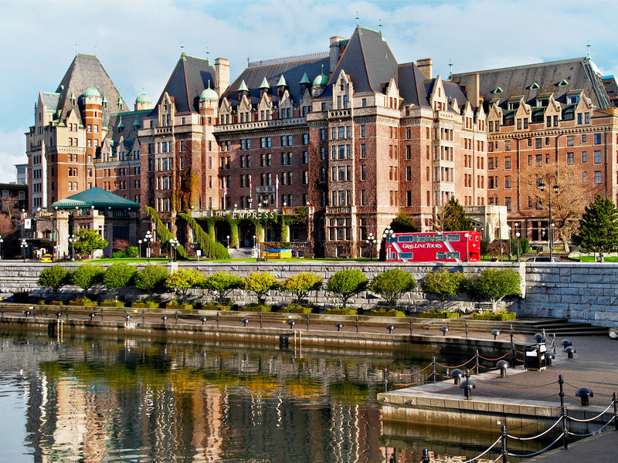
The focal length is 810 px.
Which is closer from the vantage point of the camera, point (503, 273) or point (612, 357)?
point (612, 357)

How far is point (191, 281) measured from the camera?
72938 mm

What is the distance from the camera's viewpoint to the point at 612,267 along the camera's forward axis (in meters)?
55.1

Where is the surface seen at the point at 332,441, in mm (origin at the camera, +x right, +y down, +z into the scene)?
(950, 8491, 32594)

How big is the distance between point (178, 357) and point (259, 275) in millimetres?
16846

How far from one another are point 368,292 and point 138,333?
750 inches

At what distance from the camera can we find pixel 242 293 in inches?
2904

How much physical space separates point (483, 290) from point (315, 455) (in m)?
30.9

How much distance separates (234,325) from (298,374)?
15.3 metres

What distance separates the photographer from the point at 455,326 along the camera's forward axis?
56531 mm

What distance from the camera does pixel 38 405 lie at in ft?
132

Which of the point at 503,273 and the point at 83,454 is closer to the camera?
the point at 83,454

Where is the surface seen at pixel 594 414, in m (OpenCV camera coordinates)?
(10.29, 6.61, 29.12)

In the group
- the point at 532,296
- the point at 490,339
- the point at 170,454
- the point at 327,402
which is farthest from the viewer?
the point at 532,296

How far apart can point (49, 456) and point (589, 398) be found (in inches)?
831

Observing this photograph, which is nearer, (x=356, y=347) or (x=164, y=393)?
(x=164, y=393)

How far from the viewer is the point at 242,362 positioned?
51.2 m

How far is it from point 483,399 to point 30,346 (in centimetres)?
3968

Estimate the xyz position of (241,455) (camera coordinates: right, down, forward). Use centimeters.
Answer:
(-260, 864, 3109)

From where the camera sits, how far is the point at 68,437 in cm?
3422

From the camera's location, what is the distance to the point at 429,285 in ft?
202

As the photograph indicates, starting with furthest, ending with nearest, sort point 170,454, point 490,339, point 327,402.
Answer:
point 490,339
point 327,402
point 170,454

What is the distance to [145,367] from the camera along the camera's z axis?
50.3m
